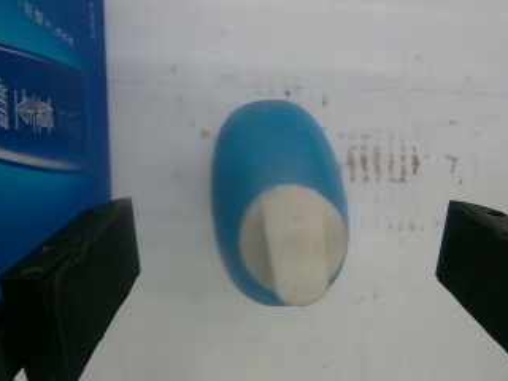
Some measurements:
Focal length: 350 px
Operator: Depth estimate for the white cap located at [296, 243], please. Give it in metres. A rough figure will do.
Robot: 0.10 m
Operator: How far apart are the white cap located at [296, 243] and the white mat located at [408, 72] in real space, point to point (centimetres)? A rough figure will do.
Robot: 25 cm
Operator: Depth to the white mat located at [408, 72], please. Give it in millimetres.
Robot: 288 mm
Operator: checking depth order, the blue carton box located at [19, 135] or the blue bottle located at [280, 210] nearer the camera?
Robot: The blue bottle
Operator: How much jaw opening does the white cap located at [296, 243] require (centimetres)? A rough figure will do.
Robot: 3 cm
